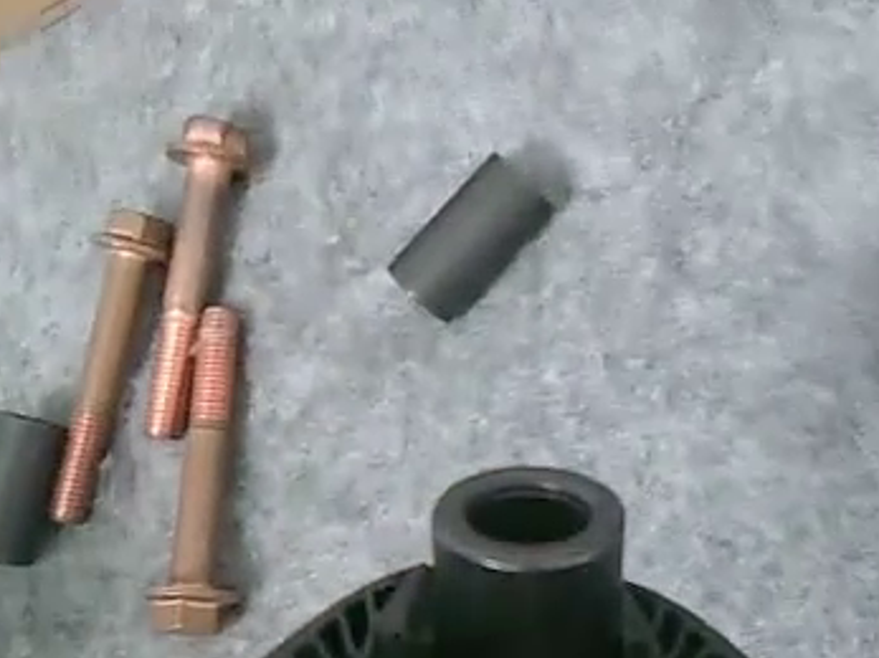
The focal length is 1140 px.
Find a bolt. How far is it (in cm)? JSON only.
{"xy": [138, 241], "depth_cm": 26.3}
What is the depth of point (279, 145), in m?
0.273
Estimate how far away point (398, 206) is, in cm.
26.0
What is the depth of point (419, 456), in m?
0.247
